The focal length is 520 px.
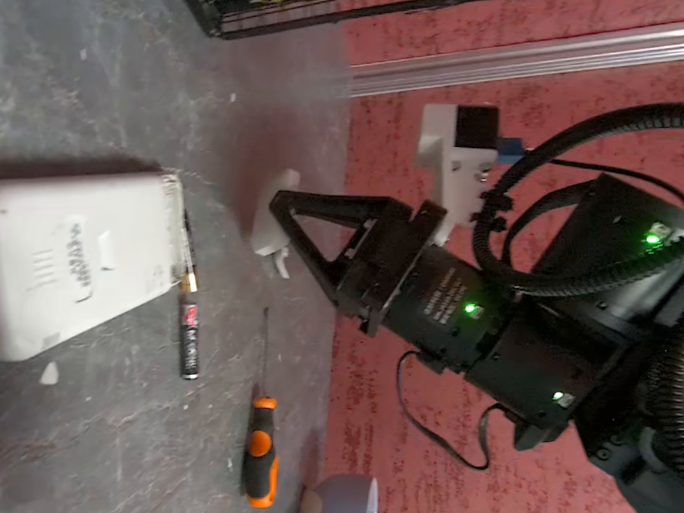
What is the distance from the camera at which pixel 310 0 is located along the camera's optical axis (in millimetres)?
314

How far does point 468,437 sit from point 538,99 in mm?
469

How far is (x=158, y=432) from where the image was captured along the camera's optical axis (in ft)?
0.852

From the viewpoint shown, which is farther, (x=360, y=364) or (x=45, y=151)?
(x=360, y=364)

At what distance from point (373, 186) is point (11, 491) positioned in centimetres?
76.1

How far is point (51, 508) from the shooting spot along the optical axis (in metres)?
0.174

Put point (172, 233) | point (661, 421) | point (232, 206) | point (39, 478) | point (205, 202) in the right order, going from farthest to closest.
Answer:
point (232, 206), point (205, 202), point (661, 421), point (172, 233), point (39, 478)

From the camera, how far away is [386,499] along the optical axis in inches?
30.08

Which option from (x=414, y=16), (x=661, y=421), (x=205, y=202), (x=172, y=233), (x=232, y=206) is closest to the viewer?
(x=172, y=233)

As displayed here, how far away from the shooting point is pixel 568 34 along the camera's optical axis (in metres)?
0.852

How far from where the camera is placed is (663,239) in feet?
0.925

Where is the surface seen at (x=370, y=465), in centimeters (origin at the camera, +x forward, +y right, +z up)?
(77.7, 3.6, -28.9)

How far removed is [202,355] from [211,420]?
0.153 feet

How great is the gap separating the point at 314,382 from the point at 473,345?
0.366 m

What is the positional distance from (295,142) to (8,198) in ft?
1.340

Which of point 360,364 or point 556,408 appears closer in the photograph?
point 556,408

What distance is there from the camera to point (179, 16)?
11.12 inches

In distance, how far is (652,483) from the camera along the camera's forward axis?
287mm

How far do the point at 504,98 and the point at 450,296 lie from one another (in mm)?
641

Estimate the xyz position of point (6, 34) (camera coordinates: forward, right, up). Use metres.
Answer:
(0.157, -0.111, 0.070)

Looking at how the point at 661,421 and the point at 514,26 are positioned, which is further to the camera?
the point at 514,26

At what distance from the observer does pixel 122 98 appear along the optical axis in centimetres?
22.8

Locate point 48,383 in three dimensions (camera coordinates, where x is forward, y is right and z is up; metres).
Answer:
(0.174, -0.110, -0.044)
